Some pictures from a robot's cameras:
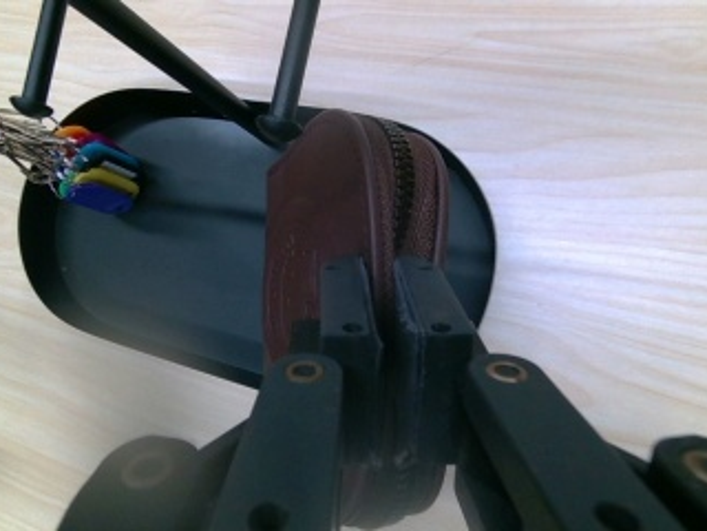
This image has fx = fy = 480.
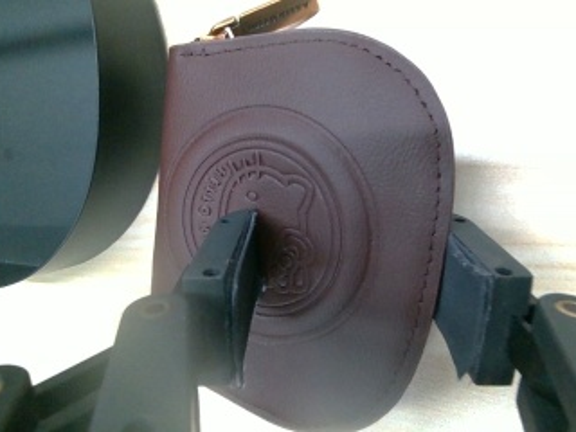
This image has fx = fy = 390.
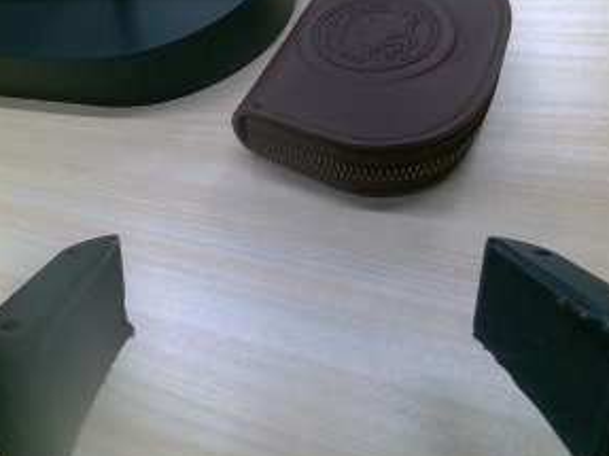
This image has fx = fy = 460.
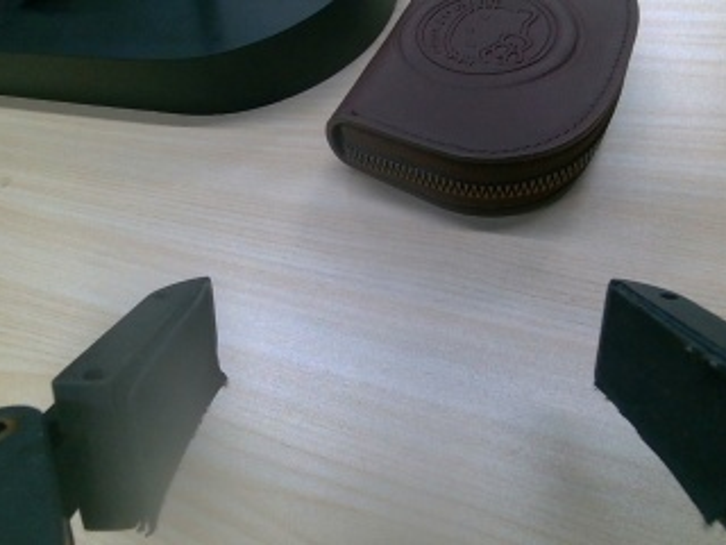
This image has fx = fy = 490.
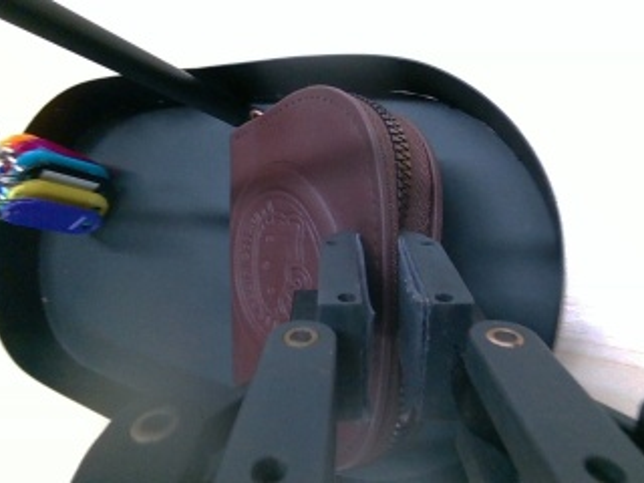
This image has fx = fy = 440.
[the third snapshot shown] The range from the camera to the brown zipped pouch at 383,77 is 17.0 cm.
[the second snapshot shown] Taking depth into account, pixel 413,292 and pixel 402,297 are 0.4 cm apart.
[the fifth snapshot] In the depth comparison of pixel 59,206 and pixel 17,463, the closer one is pixel 59,206.
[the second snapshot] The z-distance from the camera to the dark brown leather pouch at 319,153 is 9.6 cm.
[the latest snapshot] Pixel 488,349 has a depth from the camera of 6.7 cm.
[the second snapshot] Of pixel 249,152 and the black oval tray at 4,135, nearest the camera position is pixel 249,152.
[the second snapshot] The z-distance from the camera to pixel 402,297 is 9.3 cm.
